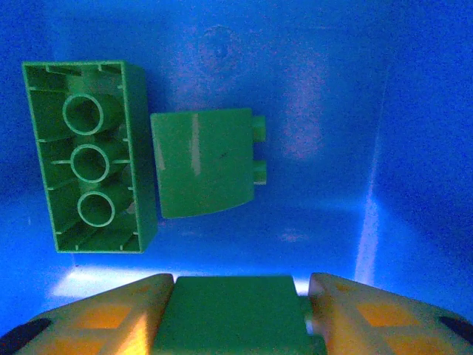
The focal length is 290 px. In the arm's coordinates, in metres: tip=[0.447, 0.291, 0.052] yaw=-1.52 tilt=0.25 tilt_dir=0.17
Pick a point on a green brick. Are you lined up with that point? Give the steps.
Green brick: at (231, 318)
Going straight down, the gripper lands at: (241, 288)
Gap right in the image ≈ -0.002 m
Gap up in the image ≈ 0.002 m
Image right, in the arm's axes = (cos(yaw), sin(yaw)) = (cos(-1.52), sin(-1.52)) = (0.051, -0.999)
Image up, in the arm's axes = (-sin(yaw), cos(yaw)) = (0.999, 0.051)
Move = gap right · image right + gap up · image up = -0.002 · (0.051, -0.999) + 0.002 · (0.999, 0.051) = (0.002, 0.002) m
Goal = tip + move = (0.447, 0.291) + (0.002, 0.002) = (0.449, 0.293) m
Length of the move = √(0.002² + 0.002²) = 0.003 m
Lined up (within 0.02 m)? 0.003 < 0.02, so yes
